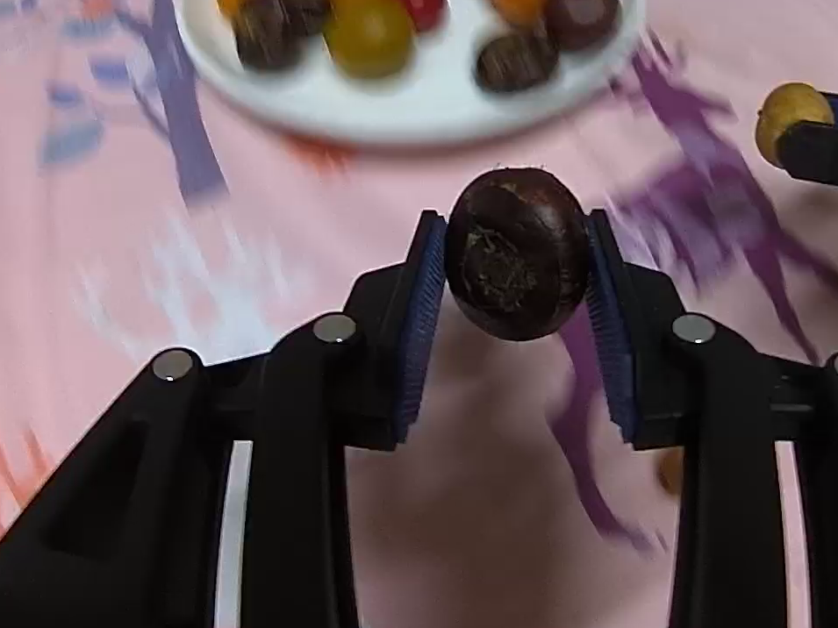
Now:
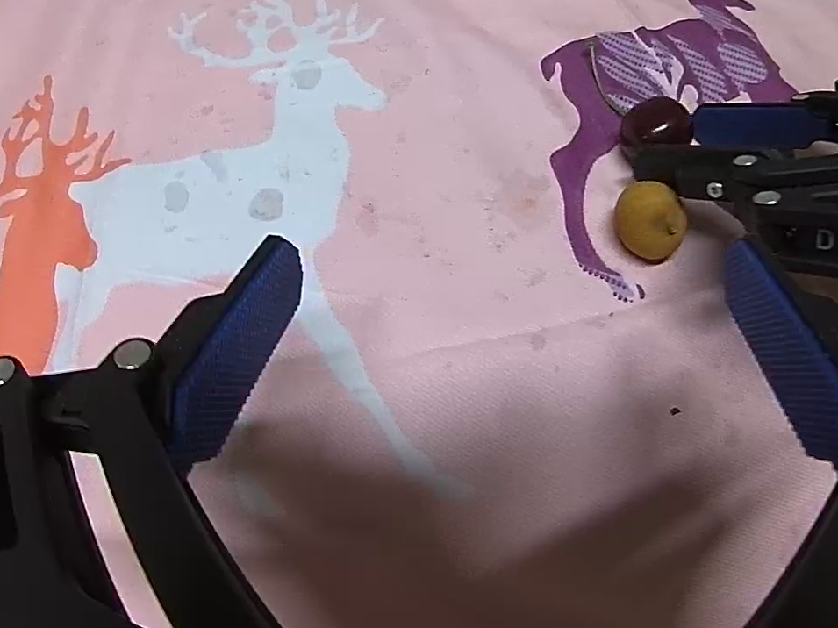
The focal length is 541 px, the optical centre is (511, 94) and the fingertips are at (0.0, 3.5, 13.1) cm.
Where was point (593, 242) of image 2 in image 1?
[610, 506]
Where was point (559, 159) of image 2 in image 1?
[558, 422]
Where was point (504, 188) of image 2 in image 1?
[502, 466]
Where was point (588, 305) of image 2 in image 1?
[616, 570]
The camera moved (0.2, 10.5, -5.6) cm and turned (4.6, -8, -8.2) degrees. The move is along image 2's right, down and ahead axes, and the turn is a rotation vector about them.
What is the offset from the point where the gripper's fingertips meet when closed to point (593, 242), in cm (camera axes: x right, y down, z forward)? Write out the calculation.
Match in image 1: (610, 506)
Lens distortion: too large to triangulate
Depth by eye ≈ 18.2 cm
Right of the camera ≈ 2.9 cm
Down from the camera ≈ 5.1 cm
Offset = (right, down, depth) - fingertips = (2.9, 5.1, 18.2) - (0.0, 3.5, 13.1) = (2.9, 1.6, 5.1) cm
Would the fingertips close on that exact spot? no
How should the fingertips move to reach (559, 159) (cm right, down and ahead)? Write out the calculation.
Match in image 1: (558, 422)
Lens distortion: too large to triangulate
Depth by eye ≈ 20.7 cm
Right of the camera = (x - centre x) · depth / focal length = (559 - 511) · 20.7 / 541 = 1.8 cm
Down from the camera = (y - centre y) · depth / focal length = (159 - 94) · 20.7 / 541 = 2.5 cm
Offset = (right, down, depth) - fingertips = (1.8, 2.5, 20.7) - (0.0, 3.5, 13.1) = (1.8, -1.0, 7.6) cm
Would the fingertips close on that exact spot? no
